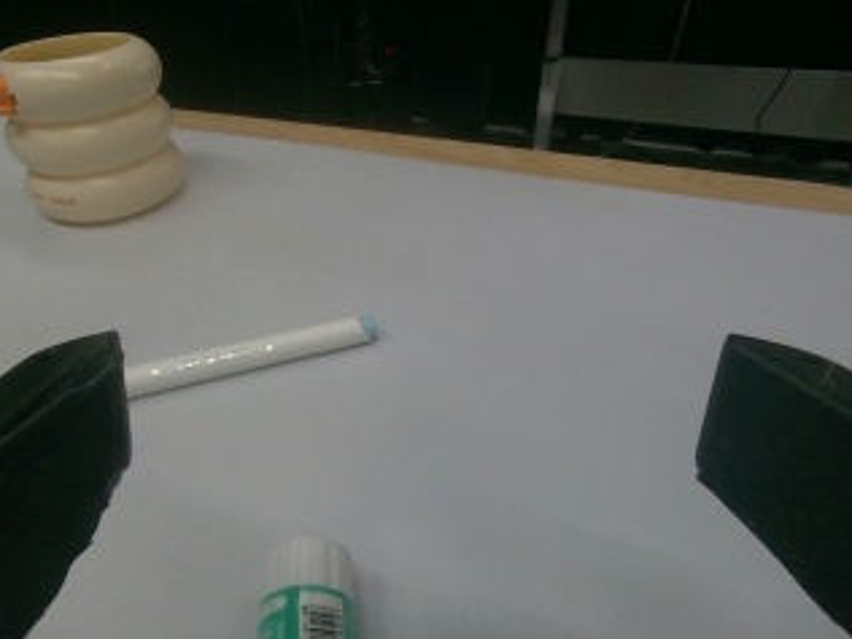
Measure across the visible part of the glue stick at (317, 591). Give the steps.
True span ≈ 2.2 cm
Edge pixels: (265, 591), (351, 591)
Apparent span = 351 - 265 = 86 px
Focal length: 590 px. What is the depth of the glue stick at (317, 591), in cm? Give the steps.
Distance = focal length · true span / apparent span = 590 · 2.2 / 86 = 15.1 cm
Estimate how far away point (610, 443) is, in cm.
21.1
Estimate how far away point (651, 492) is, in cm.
19.3
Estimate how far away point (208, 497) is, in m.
0.20
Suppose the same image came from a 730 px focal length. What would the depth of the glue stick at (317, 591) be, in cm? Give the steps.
Distance = focal length · true span / apparent span = 730 · 2.2 / 86 = 18.7 cm
